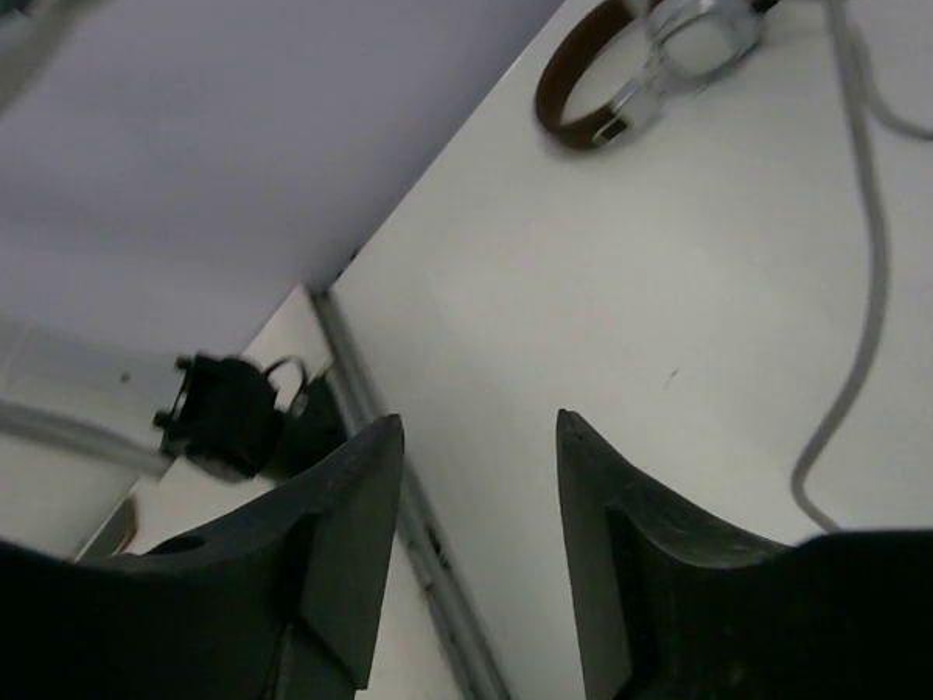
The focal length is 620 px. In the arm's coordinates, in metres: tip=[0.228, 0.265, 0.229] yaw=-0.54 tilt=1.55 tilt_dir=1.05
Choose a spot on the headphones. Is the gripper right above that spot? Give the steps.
Headphones: pixel (700, 16)
Spot straight below the gripper: (772, 608)
Offset right in the image ≈ 0.076 m, after correcting for the viewing angle (in raw pixels, the point is left of the landing spot)
Offset up in the image ≈ 0.342 m
Image right, in the arm's axes = (cos(yaw), sin(yaw)) = (cos(-0.54), sin(-0.54)) = (0.858, -0.514)
Image up, in the arm's axes = (-sin(yaw), cos(yaw)) = (0.514, 0.858)
Move = offset right × image right + offset up × image up = 0.076 × (0.858, -0.514) + 0.342 × (0.514, 0.858) = (0.241, 0.254) m
Target = tip + move = (0.228, 0.265) + (0.241, 0.254) = (0.469, 0.519) m
Distance to move = √(0.241² + 0.254²) = 0.350 m
Lined up (within 0.02 m)? 0.350 ≥ 0.02, so no
